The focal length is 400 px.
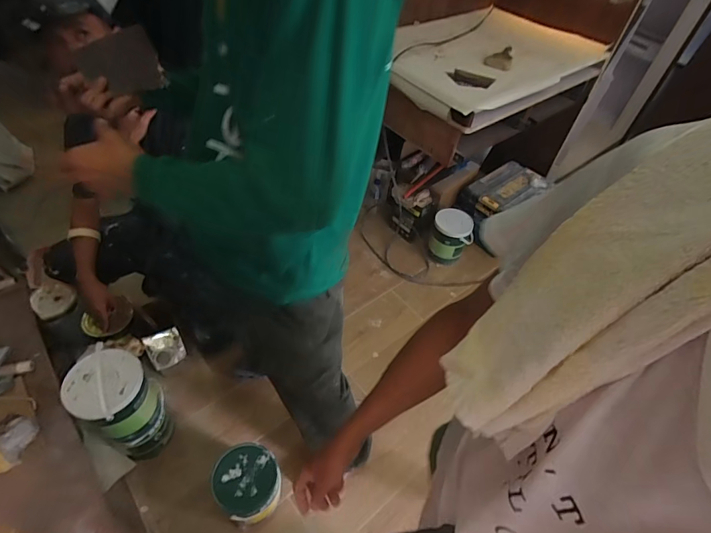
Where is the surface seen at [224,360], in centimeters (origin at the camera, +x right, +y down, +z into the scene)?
(-48.4, 34.9, 147.7)

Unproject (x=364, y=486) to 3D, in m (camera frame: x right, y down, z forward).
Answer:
(0.028, 0.683, 1.241)

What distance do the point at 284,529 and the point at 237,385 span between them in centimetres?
47.9

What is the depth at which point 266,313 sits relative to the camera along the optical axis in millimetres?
728

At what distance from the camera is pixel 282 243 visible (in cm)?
57.7

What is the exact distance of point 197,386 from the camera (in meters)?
1.442

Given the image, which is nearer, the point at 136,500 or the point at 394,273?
the point at 136,500

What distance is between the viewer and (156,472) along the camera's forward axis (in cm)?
120.5

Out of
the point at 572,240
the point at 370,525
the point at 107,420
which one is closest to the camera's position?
the point at 572,240

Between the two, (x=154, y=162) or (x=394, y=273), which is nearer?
(x=154, y=162)

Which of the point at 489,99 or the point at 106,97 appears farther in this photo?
the point at 489,99

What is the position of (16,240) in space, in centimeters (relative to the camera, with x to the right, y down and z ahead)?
(-150.1, -11.6, 177.1)

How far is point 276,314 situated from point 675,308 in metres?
0.626

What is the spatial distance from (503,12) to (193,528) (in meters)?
2.513

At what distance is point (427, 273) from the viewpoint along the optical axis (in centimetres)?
190.8

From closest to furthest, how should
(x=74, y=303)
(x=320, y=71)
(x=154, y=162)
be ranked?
1. (x=154, y=162)
2. (x=320, y=71)
3. (x=74, y=303)

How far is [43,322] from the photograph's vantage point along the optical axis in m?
1.328

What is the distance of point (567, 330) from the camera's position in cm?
21.8

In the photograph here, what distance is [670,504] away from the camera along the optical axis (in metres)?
0.181

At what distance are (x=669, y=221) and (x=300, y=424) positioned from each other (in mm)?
1068

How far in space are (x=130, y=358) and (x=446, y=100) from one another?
4.029 ft

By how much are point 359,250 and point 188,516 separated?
1.197 m

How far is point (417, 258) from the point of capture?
195.5 centimetres
